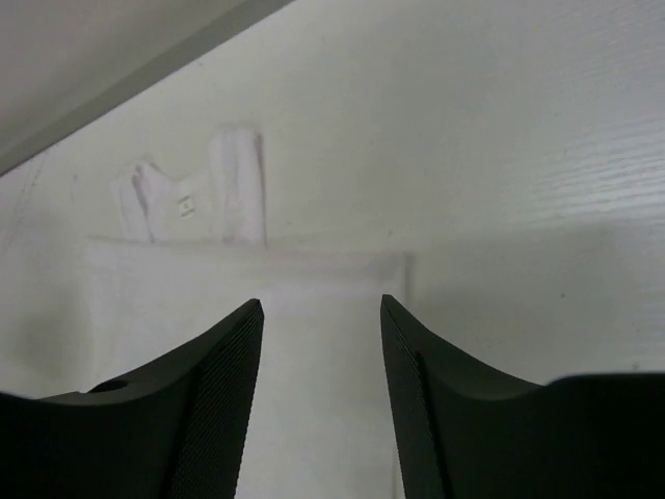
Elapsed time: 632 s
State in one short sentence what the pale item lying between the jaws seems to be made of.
It seems to be made of soft fabric.
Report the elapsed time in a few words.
632 seconds
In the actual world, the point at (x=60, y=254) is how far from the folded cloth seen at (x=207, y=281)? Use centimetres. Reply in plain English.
Close to 24.7 centimetres.
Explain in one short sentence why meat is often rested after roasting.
Resting lets the juices redistribute so the meat stays moist when it is cut.
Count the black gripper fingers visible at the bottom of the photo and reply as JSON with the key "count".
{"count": 2}
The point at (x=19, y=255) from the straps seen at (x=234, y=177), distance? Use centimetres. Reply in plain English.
My estimate is 39.7 centimetres.
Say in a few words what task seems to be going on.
Handling or folding a garment
